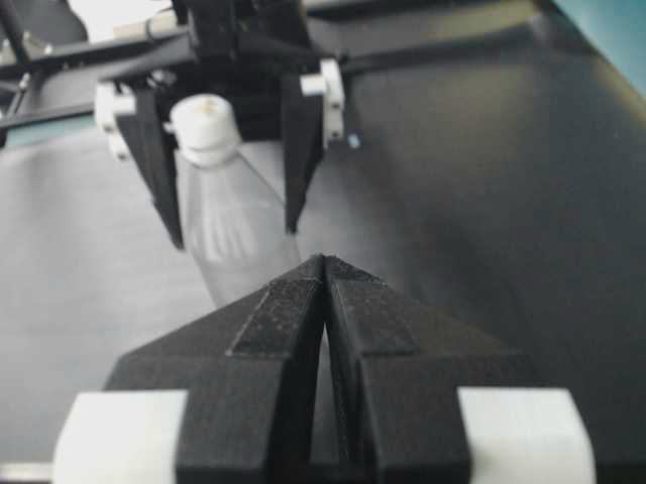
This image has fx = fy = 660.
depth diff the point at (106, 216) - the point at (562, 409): 492 mm
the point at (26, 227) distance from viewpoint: 570 mm
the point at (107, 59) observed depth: 745 mm
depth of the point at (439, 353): 89 mm
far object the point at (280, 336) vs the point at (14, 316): The point at (14, 316)
